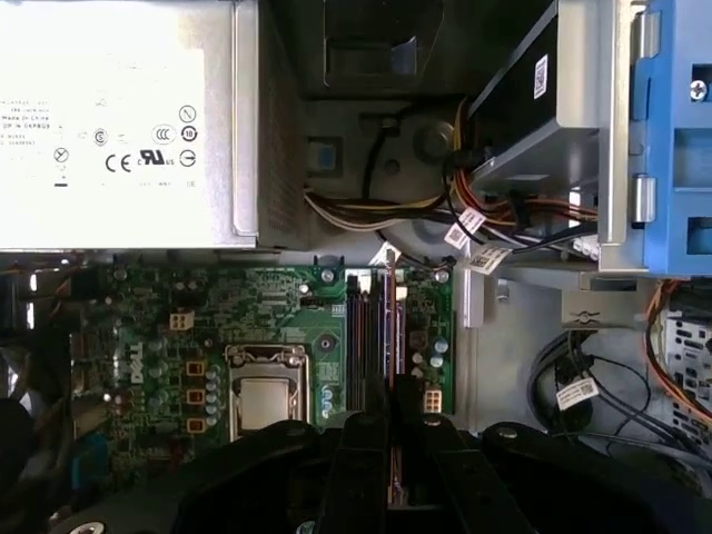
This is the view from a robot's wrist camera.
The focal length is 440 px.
Which sits further from the lens, pixel (x=181, y=357) or pixel (x=36, y=289)?
Answer:
pixel (x=181, y=357)
Quick one: depth of pixel (x=98, y=98), in mm? No need to be exact.
Answer:
134
Check whether the distance from the camera to pixel (x=462, y=376) exceeds 700 millimetres. Return a boolean.
Answer:
False
What is the depth value of pixel (x=49, y=17), in mm? No need to be exact.
Answer:
133
